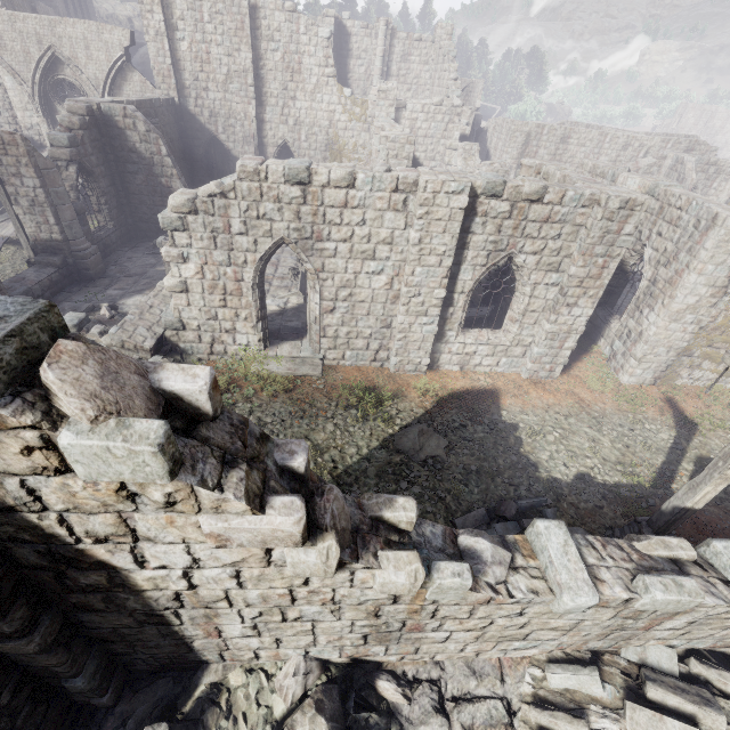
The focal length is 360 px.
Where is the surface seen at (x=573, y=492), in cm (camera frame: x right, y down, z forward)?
(541, 330, 948)

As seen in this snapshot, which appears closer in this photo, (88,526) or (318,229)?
(88,526)

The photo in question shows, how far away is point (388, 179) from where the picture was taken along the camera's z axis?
9594mm

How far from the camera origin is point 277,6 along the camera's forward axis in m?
21.8

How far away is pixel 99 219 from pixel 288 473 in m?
20.8

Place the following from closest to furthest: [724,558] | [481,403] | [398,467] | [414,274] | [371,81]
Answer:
[724,558] < [398,467] < [414,274] < [481,403] < [371,81]

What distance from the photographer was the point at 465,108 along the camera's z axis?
39.0 meters

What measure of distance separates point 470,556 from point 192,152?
31414 millimetres

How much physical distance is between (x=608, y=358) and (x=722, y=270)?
14.9 ft

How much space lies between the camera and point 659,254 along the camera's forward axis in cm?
1296

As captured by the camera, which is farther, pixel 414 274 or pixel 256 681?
pixel 414 274

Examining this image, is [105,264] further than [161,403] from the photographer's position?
Yes

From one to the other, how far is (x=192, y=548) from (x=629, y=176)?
1890 centimetres

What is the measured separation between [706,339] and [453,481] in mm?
10835

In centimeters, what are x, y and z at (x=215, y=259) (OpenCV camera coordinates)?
(-440, -310, 1071)

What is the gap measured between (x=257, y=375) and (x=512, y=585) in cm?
1020

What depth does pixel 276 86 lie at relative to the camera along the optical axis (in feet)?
79.0

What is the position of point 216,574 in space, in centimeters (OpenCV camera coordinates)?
(-127, 178, 310)

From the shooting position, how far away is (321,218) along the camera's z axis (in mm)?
10133

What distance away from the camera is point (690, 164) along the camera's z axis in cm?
2455

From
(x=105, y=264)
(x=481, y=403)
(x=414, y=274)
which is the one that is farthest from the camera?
(x=105, y=264)

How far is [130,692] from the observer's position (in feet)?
14.5

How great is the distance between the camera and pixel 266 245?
10.5 meters
